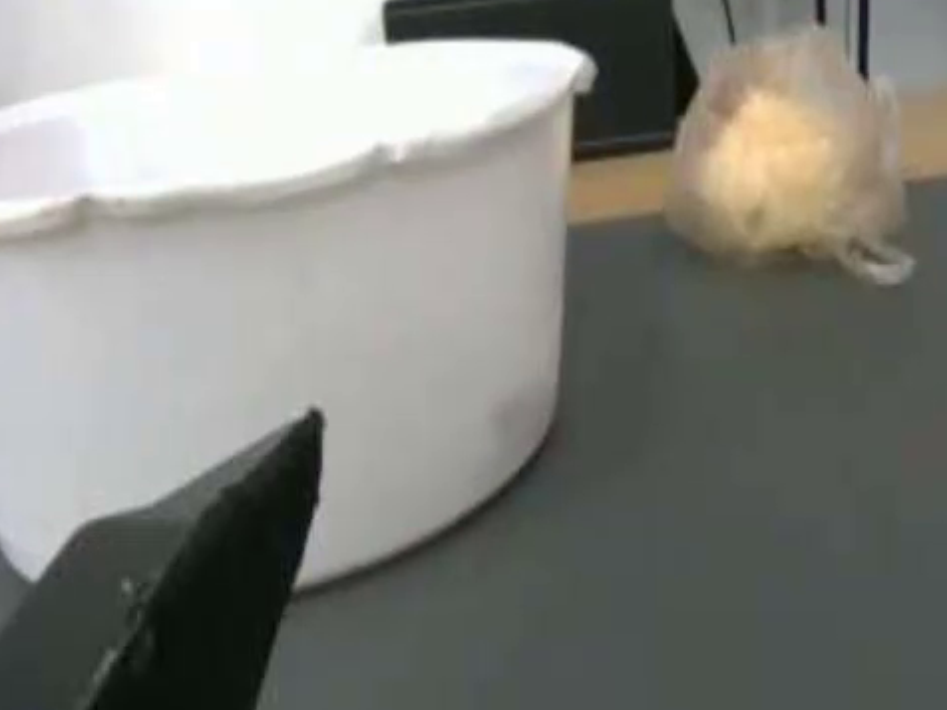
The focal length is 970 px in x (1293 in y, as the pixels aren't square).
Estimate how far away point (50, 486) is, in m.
0.263
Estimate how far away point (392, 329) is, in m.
0.259
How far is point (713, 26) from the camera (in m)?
2.953
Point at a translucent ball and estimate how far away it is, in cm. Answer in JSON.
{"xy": [784, 162], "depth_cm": 44.9}
